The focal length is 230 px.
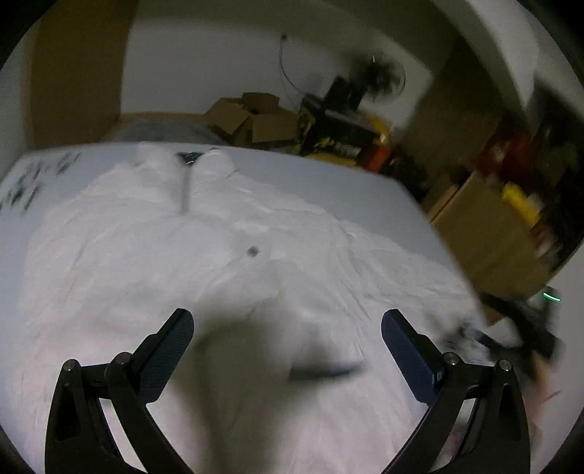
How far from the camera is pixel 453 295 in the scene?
0.43 metres

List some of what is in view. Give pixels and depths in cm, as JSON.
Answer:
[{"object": "white puffer jacket", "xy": [226, 263], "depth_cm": 31.1}, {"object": "pale table", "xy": [329, 182], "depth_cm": 57.5}, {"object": "fan", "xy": [380, 78], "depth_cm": 118.3}]

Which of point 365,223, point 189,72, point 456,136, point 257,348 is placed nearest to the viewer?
point 257,348

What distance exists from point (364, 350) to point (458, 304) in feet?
1.14

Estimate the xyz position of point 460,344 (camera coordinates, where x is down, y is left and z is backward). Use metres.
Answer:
(0.211, -0.358, -0.334)

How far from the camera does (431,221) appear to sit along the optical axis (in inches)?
57.00

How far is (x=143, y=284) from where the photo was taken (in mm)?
235

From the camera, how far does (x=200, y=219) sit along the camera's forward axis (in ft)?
1.13

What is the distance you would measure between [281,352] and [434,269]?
0.44 meters

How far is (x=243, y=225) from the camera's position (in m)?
0.36

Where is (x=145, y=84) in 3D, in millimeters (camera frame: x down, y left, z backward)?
(-1189, 1076, -1086)

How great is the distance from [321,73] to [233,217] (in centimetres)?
168.8

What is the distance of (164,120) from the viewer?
1.28 meters

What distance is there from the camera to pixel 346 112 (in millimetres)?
1388

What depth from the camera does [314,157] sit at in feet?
4.80

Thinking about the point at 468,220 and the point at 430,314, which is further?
the point at 468,220

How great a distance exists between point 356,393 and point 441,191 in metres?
1.63

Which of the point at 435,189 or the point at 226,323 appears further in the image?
the point at 435,189
